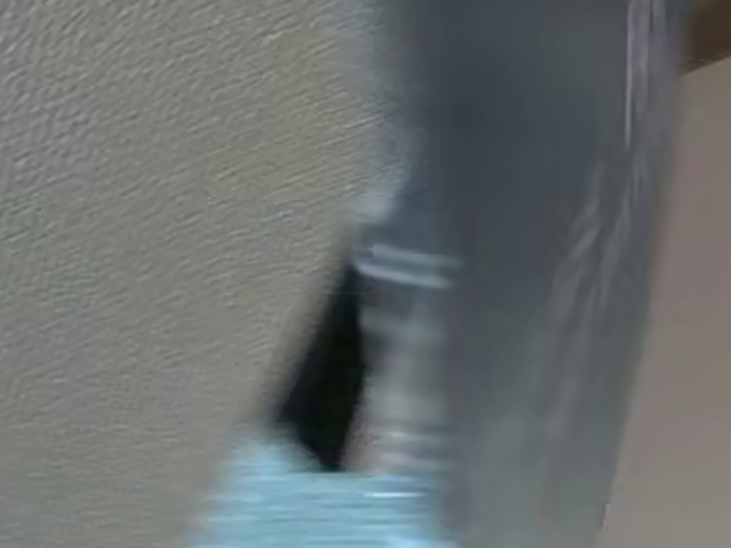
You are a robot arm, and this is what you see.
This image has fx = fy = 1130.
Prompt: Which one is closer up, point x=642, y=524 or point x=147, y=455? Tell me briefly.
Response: Point x=147, y=455.

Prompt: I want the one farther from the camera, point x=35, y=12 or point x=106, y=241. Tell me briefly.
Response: I'd go with point x=106, y=241.

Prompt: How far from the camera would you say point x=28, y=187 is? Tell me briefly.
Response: 0.163 m or so.

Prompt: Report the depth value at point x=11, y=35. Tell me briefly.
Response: Looks like 0.148 m.

